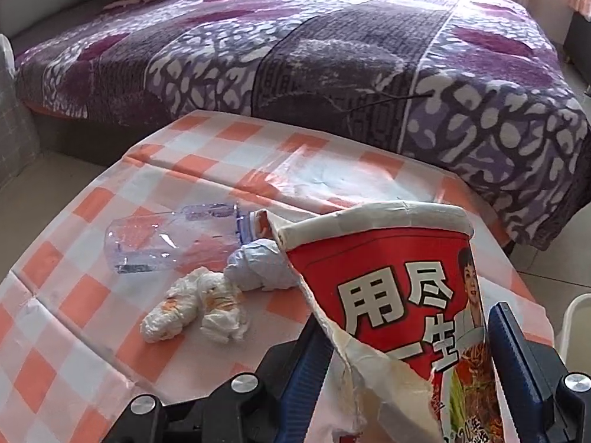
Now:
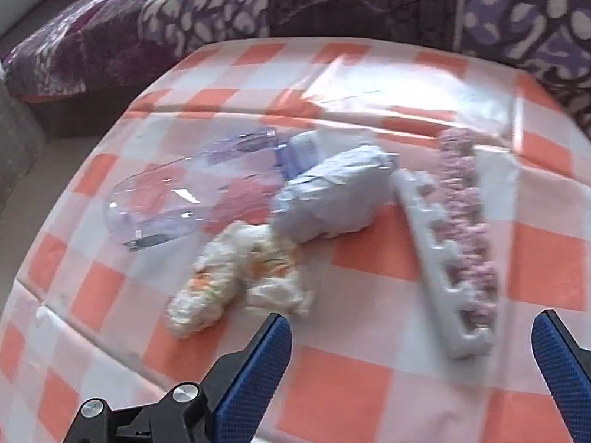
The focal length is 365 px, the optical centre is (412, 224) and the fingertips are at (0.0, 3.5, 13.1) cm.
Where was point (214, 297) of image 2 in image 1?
[178, 317]
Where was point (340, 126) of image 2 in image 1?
[289, 208]
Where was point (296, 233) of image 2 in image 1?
[241, 282]
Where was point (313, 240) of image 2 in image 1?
[254, 290]
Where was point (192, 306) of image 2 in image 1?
[161, 320]
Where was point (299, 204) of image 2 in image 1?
[246, 262]
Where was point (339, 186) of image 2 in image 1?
[276, 255]
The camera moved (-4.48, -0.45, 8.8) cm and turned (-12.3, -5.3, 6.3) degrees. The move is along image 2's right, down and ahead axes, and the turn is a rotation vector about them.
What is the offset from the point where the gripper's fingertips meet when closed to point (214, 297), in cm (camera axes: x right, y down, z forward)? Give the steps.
In image 1: (178, 317)
Lens distortion: too large to triangulate
Depth by eye ≈ 19.9 cm
Right of the camera ≈ -12.2 cm
Down from the camera ≈ 4.5 cm
Offset = (right, down, depth) − fingertips = (-12.2, 4.5, 19.9) − (0.0, 3.5, 13.1) = (-12.2, 1.0, 6.8) cm
If I closed now, would that point be between the fingertips? no
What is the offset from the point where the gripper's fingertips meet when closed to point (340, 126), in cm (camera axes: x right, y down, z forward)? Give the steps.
In image 1: (289, 208)
Lens distortion: too large to triangulate
Depth by eye ≈ 29.8 cm
Right of the camera ≈ -6.1 cm
Down from the camera ≈ -8.3 cm
Offset = (right, down, depth) − fingertips = (-6.1, -8.3, 29.8) − (0.0, 3.5, 13.1) = (-6.1, -11.8, 16.7) cm
If I closed now, would that point be between the fingertips? no
